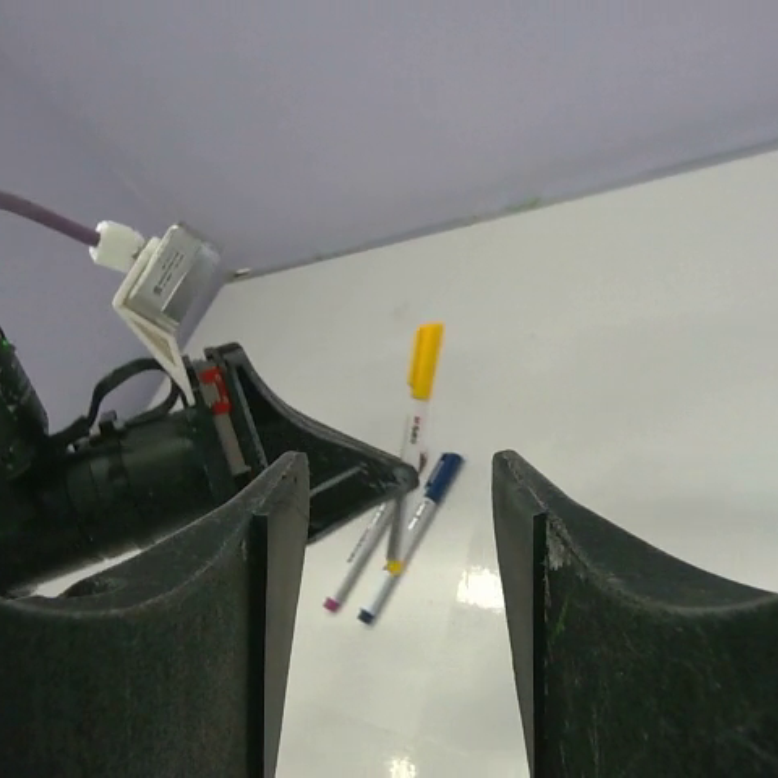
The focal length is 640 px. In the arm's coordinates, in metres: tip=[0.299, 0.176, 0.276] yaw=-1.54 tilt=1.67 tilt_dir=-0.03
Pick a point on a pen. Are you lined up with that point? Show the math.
Pen: at (446, 469)
Where the gripper would land if lowered straight down: (683, 755)
Gap right in the image ≈ -0.110 m
Gap up in the image ≈ 0.211 m
Image right, in the arm's axes = (cos(yaw), sin(yaw)) = (cos(-1.54), sin(-1.54)) = (0.031, -1.000)
Image up, in the arm's axes = (-sin(yaw), cos(yaw)) = (1.000, 0.031)
Move = gap right × image right + gap up × image up = -0.110 × (0.031, -1.000) + 0.211 × (1.000, 0.031) = (0.208, 0.117) m
Goal = tip + move = (0.299, 0.176) + (0.208, 0.117) = (0.507, 0.293) m
Distance to move = √(0.208² + 0.117²) = 0.239 m
Lined up (within 0.02 m)? 0.239 ≥ 0.02, so no
